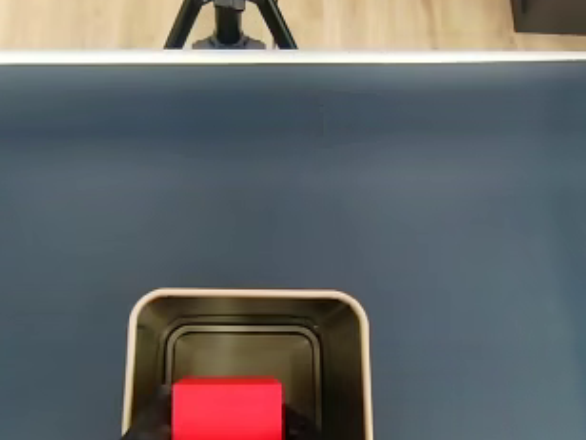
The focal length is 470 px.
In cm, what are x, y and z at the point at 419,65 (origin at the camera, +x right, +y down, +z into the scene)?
(6.4, -7.7, 26.8)

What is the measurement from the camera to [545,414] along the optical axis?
20.8 centimetres

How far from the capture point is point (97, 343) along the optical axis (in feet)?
0.630

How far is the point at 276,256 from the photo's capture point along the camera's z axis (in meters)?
0.220

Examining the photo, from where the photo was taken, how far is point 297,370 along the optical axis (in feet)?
0.572

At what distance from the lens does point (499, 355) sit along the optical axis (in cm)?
21.5

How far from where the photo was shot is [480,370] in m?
0.211

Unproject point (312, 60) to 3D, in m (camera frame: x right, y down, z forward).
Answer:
(0.009, -0.080, 0.262)

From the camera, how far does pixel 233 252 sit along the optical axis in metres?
0.218

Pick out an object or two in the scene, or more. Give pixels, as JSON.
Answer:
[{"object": "container", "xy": [347, 399]}, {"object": "red cube", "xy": [225, 439]}]

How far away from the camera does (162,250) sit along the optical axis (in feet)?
0.698
